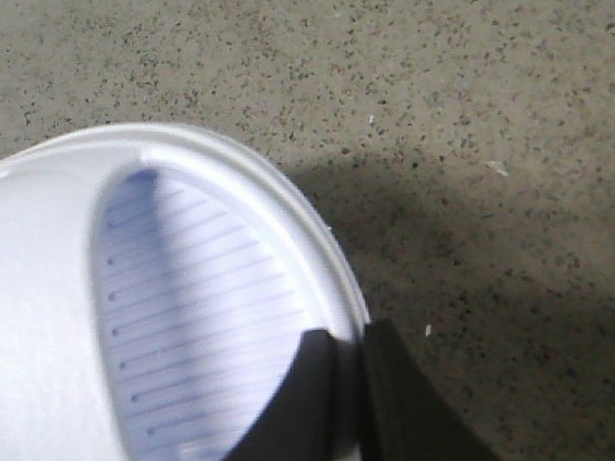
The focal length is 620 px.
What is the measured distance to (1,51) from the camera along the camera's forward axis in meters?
0.40

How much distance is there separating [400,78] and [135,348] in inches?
6.05

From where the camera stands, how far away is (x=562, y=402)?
0.18 m

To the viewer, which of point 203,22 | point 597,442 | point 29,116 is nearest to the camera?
point 597,442

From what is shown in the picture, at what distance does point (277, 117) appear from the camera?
0.883 ft

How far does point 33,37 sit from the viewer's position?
1.263 feet

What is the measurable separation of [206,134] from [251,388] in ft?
0.19

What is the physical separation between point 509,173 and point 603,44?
5.5cm

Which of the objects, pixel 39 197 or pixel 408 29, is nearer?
pixel 39 197

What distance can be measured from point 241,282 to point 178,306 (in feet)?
0.05

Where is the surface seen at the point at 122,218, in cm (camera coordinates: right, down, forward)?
(-4.1, -0.3, 14.2)

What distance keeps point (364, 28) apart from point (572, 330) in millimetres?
151

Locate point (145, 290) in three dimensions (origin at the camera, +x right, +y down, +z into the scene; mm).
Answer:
(-36, 13, 142)

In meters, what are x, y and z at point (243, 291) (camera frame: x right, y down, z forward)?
(-0.014, 0.013, 0.136)

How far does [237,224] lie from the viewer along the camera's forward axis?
135mm

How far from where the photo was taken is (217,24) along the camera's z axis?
30.8cm

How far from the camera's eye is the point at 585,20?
0.697ft

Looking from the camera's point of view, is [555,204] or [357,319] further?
[555,204]

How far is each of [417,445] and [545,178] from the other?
0.15 m

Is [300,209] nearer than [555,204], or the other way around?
[300,209]

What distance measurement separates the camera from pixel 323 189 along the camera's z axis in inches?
9.65

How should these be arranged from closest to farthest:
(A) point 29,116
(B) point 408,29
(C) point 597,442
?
(C) point 597,442
(B) point 408,29
(A) point 29,116

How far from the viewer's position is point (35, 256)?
0.14m
